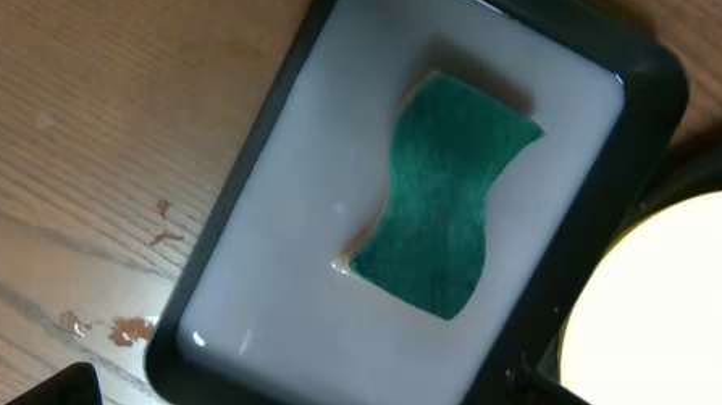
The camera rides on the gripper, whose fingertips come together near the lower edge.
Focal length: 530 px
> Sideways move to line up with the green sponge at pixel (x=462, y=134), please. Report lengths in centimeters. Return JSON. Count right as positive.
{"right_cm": 8.0}
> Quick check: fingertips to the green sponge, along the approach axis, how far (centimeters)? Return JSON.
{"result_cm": 18.2}
